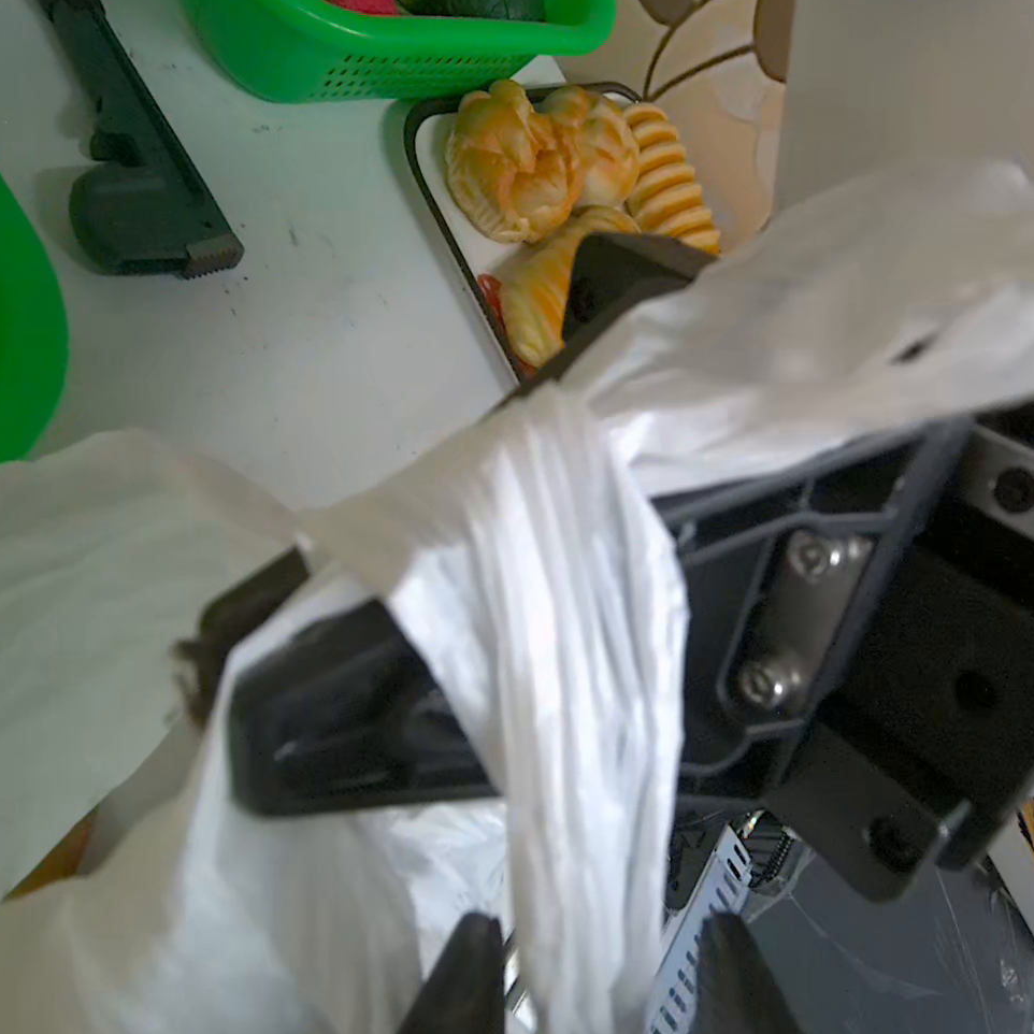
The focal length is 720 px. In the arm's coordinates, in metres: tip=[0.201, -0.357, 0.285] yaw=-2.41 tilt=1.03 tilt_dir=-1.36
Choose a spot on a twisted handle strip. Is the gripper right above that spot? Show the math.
Twisted handle strip: pixel (569, 749)
Where the gripper would land: (164, 890)
Gap right in the picture ~ -0.025 m (measured in the arm's xy plane; from this camera angle, the point appears right of the landing spot)
Gap up in the picture ~ 0.021 m
Picture right, in the arm's axes = (cos(yaw), sin(yaw)) = (cos(-2.41), sin(-2.41)) = (-0.744, -0.668)
Picture up, in the arm's axes = (-sin(yaw), cos(yaw)) = (0.668, -0.744)
Move = gap right * picture right + gap up * picture up = -0.025 * (-0.744, -0.668) + 0.021 * (0.668, -0.744) = (0.033, 0.001) m
Goal = tip + move = (0.201, -0.357) + (0.033, 0.001) = (0.234, -0.356) m
Length of the move = sqrt(0.033**2 + 0.001**2) = 0.033 m
Lined up (within 0.02 m)? 0.033 >= 0.02, so no
